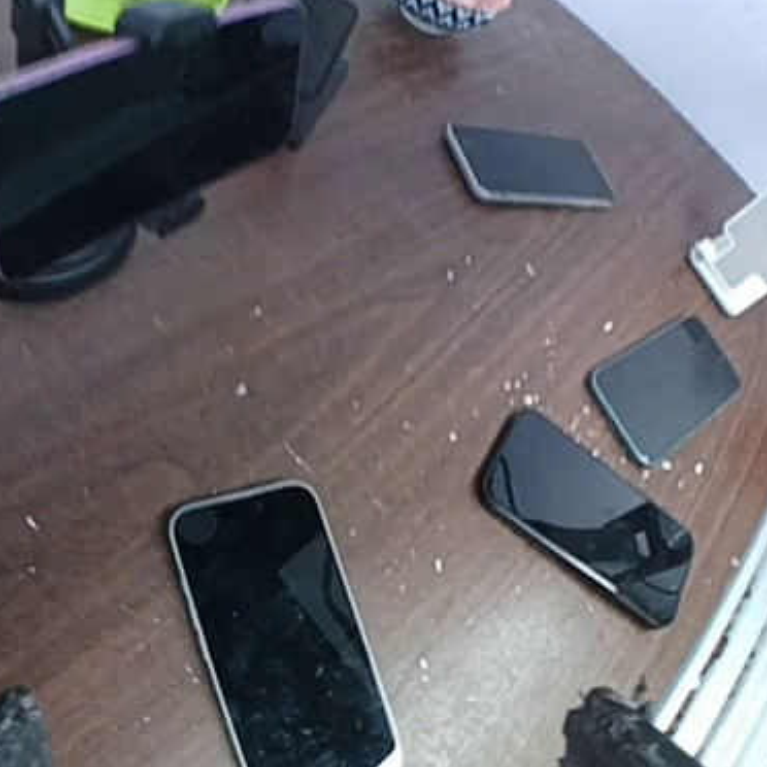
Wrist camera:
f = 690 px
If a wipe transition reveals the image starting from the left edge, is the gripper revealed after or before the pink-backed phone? After.
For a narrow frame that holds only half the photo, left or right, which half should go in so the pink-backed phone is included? Left.
